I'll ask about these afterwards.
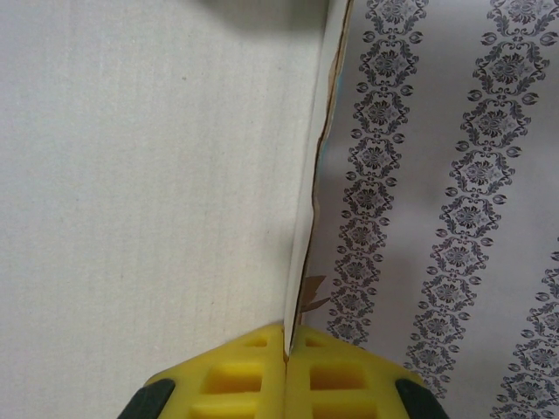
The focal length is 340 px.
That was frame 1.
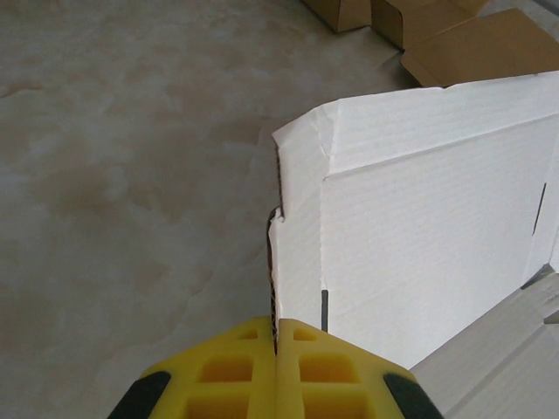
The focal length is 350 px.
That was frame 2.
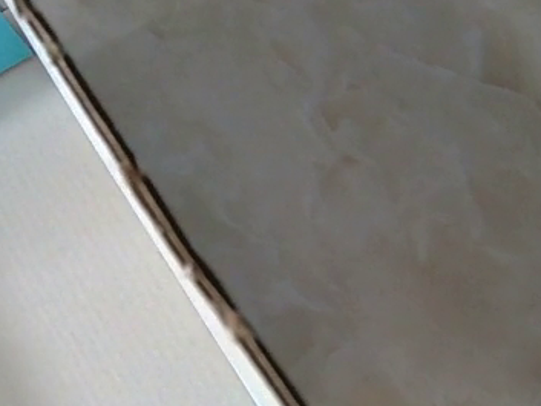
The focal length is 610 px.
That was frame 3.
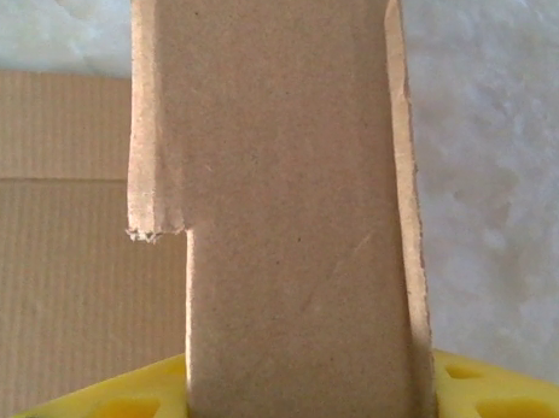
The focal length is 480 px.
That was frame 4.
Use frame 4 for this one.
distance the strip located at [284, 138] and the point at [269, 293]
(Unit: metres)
0.024 m
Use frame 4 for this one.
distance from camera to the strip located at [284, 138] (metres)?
0.076 m
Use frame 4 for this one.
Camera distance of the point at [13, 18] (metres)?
0.234 m
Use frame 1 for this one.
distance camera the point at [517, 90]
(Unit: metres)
0.382 m
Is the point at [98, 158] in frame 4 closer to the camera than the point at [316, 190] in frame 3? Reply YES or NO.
YES
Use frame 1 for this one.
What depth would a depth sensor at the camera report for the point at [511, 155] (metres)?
0.405 m
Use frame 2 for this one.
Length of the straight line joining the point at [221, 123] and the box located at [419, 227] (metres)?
0.174 m
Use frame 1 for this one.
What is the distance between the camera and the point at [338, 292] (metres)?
0.562 m
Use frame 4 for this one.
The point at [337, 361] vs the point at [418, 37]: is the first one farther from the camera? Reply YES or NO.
NO
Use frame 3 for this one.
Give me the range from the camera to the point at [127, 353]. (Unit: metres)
0.242 m
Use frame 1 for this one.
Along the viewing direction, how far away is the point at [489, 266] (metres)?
0.455 m
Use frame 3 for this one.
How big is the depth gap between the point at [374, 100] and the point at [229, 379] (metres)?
0.037 m
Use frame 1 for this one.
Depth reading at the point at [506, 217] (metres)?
0.428 m
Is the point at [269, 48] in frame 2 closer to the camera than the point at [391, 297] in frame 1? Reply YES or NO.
YES
